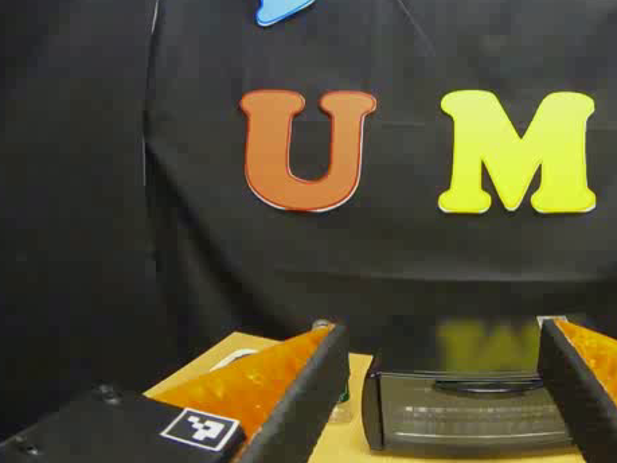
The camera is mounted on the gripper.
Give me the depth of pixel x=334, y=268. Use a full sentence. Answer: Relative to the camera, pixel x=334, y=268 sits at a depth of 90.8 centimetres.
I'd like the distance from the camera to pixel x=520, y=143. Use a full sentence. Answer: Along the camera's viewing axis, pixel x=520, y=143 is 74.7 centimetres out.
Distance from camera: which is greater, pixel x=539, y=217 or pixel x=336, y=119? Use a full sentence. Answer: Between pixel x=539, y=217 and pixel x=336, y=119, the one lying at greater depth is pixel x=336, y=119.
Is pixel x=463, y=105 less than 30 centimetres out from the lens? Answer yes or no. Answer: No.
